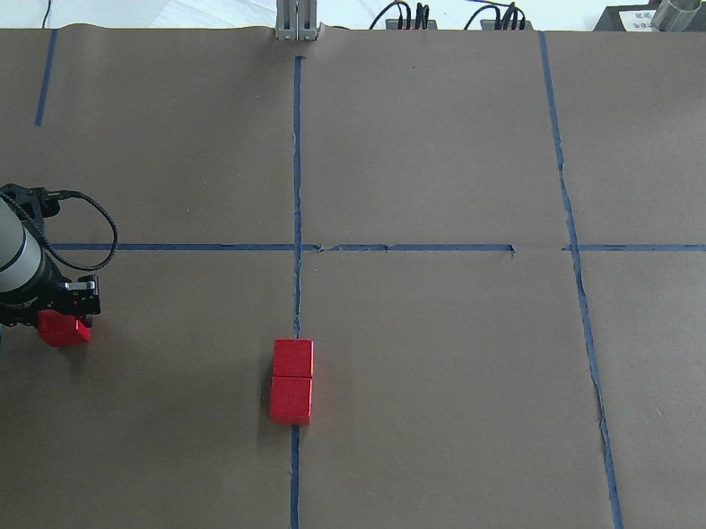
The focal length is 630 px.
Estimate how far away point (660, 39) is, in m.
1.034
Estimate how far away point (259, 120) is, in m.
0.976
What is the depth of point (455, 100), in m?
0.987
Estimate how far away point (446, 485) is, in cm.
78.5
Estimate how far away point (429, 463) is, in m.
0.791
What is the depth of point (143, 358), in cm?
83.6
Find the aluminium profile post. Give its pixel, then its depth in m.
(296, 20), 0.992 m
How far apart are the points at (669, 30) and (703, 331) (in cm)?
53.7
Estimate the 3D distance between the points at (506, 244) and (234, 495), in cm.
51.2
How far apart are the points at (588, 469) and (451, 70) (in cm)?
64.5
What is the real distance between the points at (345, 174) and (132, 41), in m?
0.426
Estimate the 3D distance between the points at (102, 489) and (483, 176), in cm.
69.0
